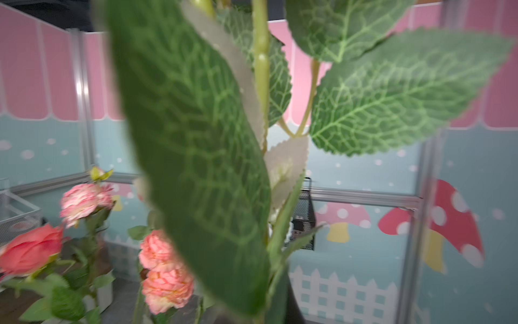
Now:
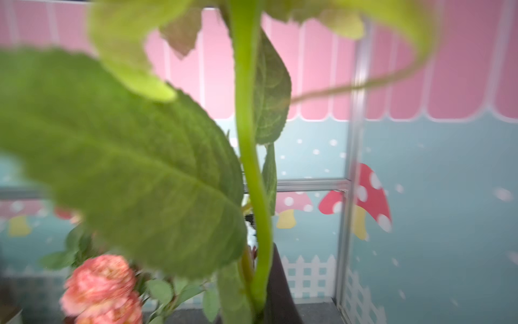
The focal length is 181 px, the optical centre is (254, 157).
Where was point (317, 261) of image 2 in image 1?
[374, 287]
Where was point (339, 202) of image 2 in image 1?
[405, 223]
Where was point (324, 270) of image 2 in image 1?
[382, 298]
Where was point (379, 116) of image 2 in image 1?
[469, 124]
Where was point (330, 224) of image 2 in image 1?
[393, 247]
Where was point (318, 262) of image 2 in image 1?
[375, 288]
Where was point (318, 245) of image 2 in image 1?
[376, 268]
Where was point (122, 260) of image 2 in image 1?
hidden
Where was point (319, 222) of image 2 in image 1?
[378, 242]
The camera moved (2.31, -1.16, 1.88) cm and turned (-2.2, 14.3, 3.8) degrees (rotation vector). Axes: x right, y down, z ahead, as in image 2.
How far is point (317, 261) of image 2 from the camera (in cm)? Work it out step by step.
In image 1: (374, 287)
Lens distortion: small, but non-square pixels can throw off triangulation
Depth ≈ 70.4 cm
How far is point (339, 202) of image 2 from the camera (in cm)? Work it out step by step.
In image 1: (405, 223)
Lens distortion: small
With the camera's turn undone = (405, 223) rotated by (2.2, -14.3, -3.8) degrees = (342, 199)
Parallax in x = 342 - 339 = 3 px, too small to triangulate
Depth ≈ 67.4 cm
